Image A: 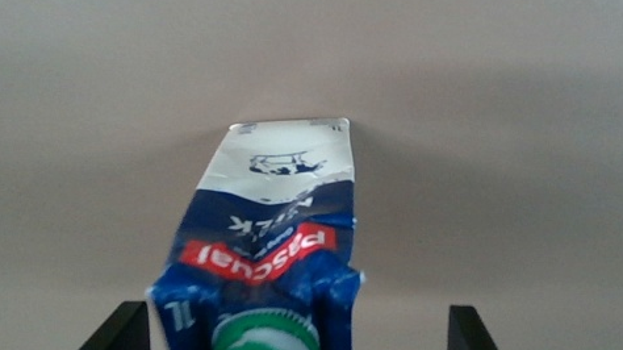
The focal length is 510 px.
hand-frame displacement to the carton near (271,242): Left 0.4 inches, up 0.9 inches and forward 0.3 inches.
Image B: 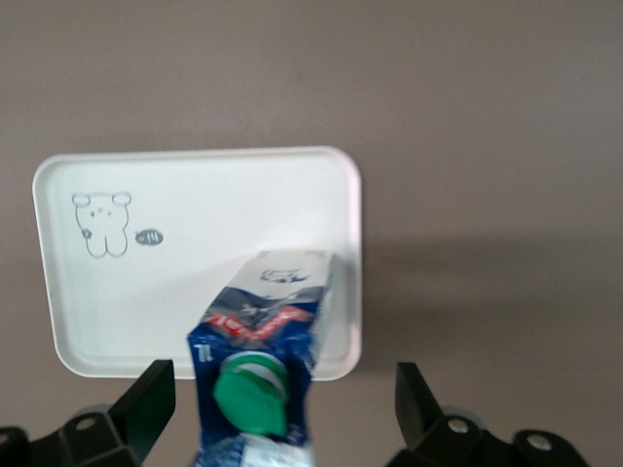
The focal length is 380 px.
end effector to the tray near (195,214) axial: 7.8 inches.
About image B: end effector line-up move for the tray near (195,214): Left 3.9 inches and up 2.2 inches.
